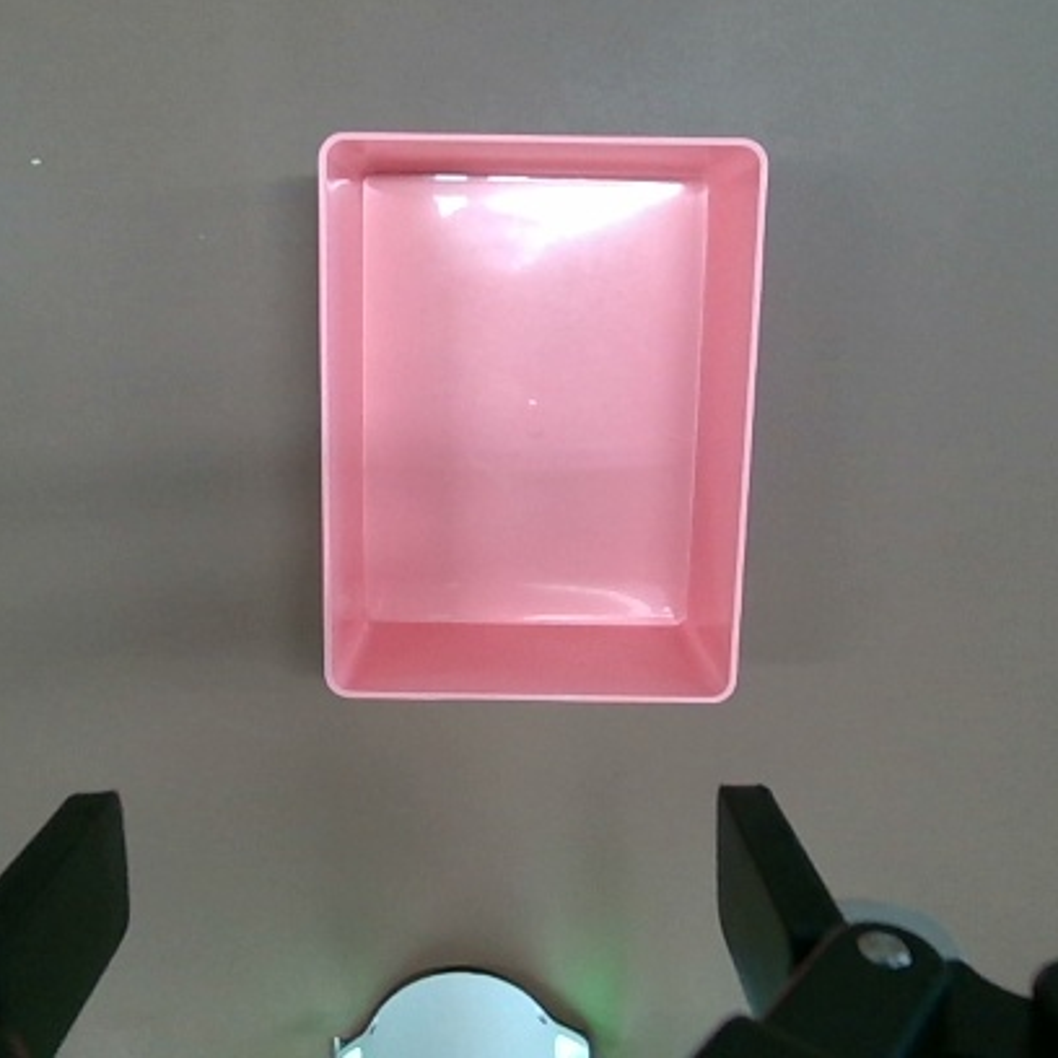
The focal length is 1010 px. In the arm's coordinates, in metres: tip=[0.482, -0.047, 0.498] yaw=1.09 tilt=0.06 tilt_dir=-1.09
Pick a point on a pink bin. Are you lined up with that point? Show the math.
Pink bin: pixel (742, 411)
Going straight down, the gripper lands at: (489, 406)
Gap right in the image ≈ 0.145 m
Gap up in the image ≈ 0.007 m
Image right, in the arm's axes = (cos(yaw), sin(yaw)) = (cos(1.09), sin(1.09)) = (0.462, 0.887)
Image up, in the arm's axes = (-sin(yaw), cos(yaw)) = (-0.887, 0.462)
Move = gap right * image right + gap up * image up = 0.145 * (0.462, 0.887) + 0.007 * (-0.887, 0.462) = (0.061, 0.132) m
Target = tip + move = (0.482, -0.047) + (0.061, 0.132) = (0.543, 0.085) m
Length of the move = sqrt(0.061^2 + 0.132^2) = 0.145 m
Lined up (within 0.02 m)? 0.145 >= 0.02, so no
